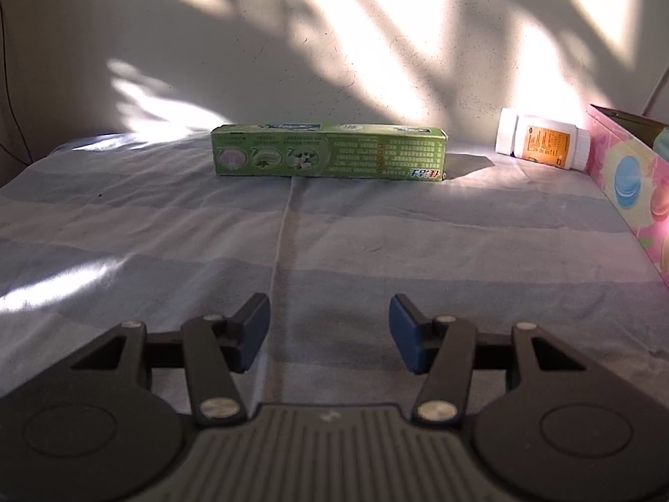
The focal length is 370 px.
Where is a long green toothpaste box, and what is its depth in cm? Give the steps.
Location: (330, 156)
Endpoints: (212, 147), (445, 153)
Apparent size = sqrt((445 - 212)^2 + (153 - 147)^2) = 233 px
Real size: about 19.8 cm
Distance from the camera = focal length * real size / apparent size = 370 * 19.8 / 233 = 31.4 cm
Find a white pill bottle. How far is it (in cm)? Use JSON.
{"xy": [544, 142], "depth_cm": 32.7}
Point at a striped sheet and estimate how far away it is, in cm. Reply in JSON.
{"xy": [139, 235], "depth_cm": 23.7}
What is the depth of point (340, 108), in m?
0.40
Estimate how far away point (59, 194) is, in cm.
29.5
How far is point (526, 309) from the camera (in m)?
0.17
